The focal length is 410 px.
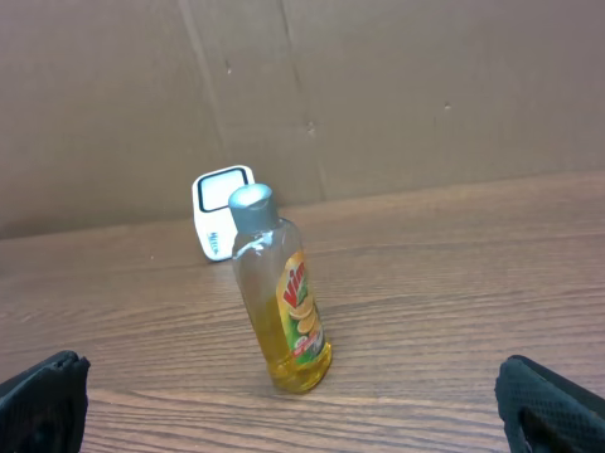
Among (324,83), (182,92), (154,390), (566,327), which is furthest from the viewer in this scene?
(182,92)

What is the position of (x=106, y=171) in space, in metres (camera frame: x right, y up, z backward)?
(-0.359, 0.100, -0.746)

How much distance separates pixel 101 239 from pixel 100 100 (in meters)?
0.242

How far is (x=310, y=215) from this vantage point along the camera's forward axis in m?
0.621

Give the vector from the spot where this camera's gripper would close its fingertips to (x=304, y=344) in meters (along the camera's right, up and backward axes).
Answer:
(0.002, -0.055, -0.215)

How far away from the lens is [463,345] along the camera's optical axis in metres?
0.329

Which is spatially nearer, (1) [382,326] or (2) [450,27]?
(1) [382,326]

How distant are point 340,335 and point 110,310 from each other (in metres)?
0.305

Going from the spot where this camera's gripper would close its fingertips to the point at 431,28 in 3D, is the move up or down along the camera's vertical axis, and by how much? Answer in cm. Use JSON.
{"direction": "up", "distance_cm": 28.4}

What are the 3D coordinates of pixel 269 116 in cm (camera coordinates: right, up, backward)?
(-5.0, 16.6, -61.7)

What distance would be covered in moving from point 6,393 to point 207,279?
17.87 inches

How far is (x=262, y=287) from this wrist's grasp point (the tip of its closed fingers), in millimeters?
196

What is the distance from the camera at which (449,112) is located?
21.77 inches

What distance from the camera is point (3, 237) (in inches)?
35.87

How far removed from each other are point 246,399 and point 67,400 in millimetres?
265

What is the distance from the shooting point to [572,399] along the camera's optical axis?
0.071 meters

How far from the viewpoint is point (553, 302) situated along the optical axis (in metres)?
0.347

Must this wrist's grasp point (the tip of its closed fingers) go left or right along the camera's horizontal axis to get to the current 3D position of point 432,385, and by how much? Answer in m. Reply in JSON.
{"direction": "right", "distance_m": 0.097}

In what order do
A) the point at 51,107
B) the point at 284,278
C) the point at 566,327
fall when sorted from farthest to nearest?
the point at 51,107 > the point at 566,327 > the point at 284,278

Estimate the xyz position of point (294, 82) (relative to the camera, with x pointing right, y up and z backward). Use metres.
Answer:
(-0.011, 0.206, -0.584)

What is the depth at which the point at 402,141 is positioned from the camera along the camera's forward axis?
23.11 inches

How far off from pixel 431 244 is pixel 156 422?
332 mm

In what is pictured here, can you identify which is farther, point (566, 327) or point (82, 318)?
point (82, 318)

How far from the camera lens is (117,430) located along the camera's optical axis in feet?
1.087

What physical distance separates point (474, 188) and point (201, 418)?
0.461 metres

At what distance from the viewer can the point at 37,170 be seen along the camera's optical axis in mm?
788
